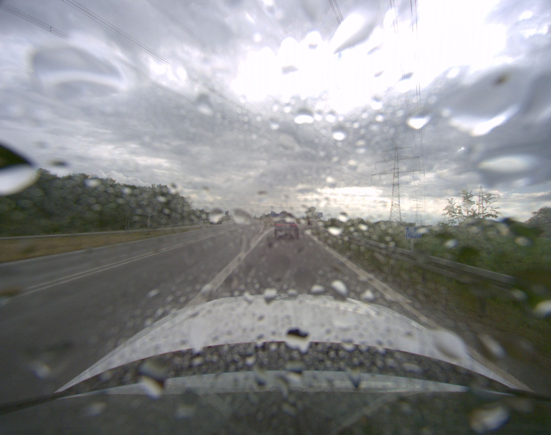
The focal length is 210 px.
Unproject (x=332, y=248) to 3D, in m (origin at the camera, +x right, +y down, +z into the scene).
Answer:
(2.61, 1.55, 10.07)

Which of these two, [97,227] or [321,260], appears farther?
[97,227]

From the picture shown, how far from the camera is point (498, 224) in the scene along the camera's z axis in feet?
21.1

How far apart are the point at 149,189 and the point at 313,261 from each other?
5125 cm

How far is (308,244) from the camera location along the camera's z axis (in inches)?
453

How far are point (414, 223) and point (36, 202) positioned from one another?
114m

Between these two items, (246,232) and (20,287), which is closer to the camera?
(20,287)

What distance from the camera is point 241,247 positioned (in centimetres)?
1012

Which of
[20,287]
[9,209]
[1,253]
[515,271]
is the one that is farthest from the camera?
[9,209]

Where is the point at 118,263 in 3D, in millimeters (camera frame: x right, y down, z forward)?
(-5505, 1607, 7055)

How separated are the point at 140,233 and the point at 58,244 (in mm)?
7365

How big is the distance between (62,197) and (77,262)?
10172 cm

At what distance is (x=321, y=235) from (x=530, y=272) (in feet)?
45.2

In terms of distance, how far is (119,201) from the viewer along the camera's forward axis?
4131cm

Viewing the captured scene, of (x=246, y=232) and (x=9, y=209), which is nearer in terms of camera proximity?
(x=246, y=232)

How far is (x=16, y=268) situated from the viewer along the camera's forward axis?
21.3 ft

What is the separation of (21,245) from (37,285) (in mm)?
12000

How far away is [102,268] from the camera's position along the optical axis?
632 centimetres

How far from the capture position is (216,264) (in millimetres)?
6535

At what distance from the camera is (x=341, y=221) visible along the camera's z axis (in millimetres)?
35311

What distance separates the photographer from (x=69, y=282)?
498cm

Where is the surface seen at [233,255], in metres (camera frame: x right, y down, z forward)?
(-1.76, 1.48, 7.83)

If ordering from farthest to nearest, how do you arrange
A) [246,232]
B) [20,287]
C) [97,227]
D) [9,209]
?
[97,227]
[9,209]
[246,232]
[20,287]
